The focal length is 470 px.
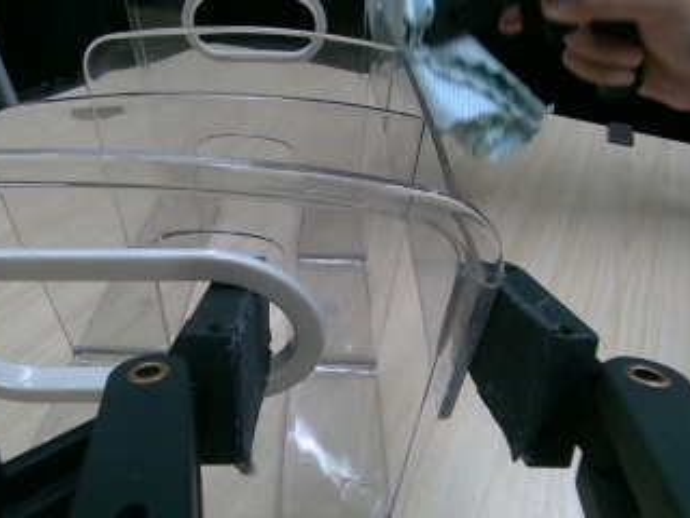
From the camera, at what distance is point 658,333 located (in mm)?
253

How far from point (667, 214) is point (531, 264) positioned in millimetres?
130

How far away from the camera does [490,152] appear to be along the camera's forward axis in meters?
0.287

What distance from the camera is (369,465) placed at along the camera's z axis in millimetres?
187

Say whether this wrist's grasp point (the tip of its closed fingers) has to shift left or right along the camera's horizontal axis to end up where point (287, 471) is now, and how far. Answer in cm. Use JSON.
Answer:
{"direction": "left", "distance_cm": 2.8}

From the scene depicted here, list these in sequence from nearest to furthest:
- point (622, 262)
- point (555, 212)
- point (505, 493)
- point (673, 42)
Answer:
point (505, 493) < point (673, 42) < point (622, 262) < point (555, 212)

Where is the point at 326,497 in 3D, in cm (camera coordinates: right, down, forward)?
(-0.7, 9.0, 17.7)

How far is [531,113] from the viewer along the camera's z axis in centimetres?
28.3

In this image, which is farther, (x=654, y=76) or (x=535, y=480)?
(x=654, y=76)

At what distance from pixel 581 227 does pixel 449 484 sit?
8.43 inches

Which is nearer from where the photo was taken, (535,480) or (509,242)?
(535,480)

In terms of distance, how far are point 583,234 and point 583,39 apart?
4.75 inches

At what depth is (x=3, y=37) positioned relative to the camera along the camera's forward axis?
1.950 meters

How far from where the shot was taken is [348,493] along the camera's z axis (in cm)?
17.8

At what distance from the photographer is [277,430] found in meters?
0.197

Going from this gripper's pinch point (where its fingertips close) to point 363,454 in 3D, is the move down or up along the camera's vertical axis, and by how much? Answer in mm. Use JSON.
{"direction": "down", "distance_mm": 72}

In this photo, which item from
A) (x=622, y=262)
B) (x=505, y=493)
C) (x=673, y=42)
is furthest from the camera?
(x=622, y=262)

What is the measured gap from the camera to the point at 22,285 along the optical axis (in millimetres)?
258

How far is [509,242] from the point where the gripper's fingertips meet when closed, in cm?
22.1

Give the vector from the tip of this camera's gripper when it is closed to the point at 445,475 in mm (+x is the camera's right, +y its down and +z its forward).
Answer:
(35, 79, 74)

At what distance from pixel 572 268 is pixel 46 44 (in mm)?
2572

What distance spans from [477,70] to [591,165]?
0.576ft

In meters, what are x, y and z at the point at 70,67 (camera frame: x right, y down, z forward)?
(-1.349, -0.936, 2.226)

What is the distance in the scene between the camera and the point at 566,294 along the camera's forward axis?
272mm

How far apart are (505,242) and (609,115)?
0.936 feet

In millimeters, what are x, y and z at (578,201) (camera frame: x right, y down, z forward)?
(172, -42, 350)

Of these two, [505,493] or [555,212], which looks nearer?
[505,493]
